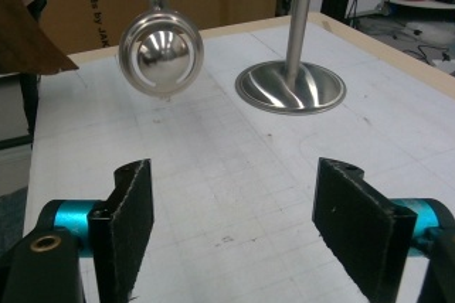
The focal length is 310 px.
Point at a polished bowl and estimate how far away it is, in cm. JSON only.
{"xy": [162, 53], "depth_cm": 24.7}
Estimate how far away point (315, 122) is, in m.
0.361
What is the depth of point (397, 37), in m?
2.221
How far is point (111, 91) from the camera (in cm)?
44.1
